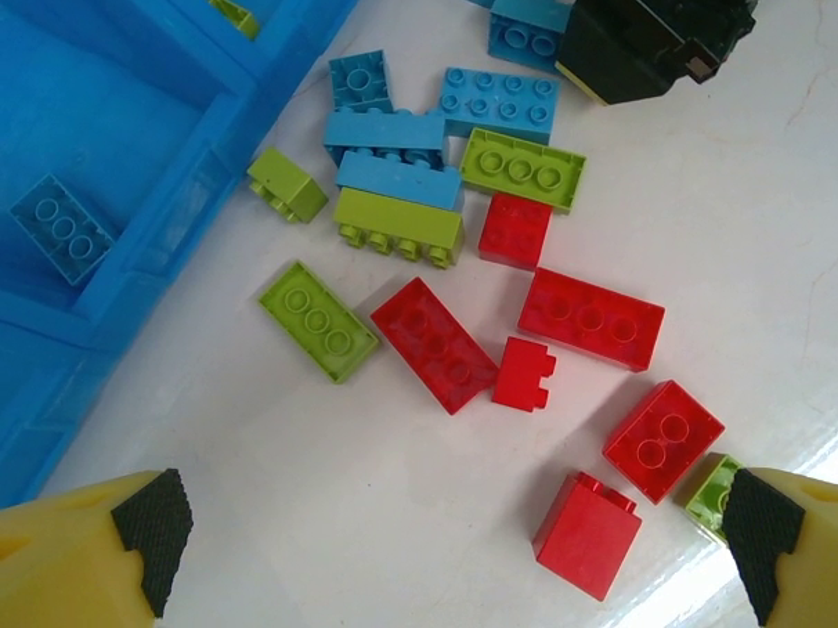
If columns are counted from the image's right edge, is the yellow-green lego seen at [416, 230]'s column number minus the small yellow-green plastic brick seen at [281, 181]'s negative or positive?
Negative.
Measuring how far the small yellow-green plastic brick seen at [281, 181] is from the red lego seen at [452, 365], with the tape's end hooked on the small yellow-green plastic brick seen at [281, 181], which way does the tape run across the photo: left or right?
Right.
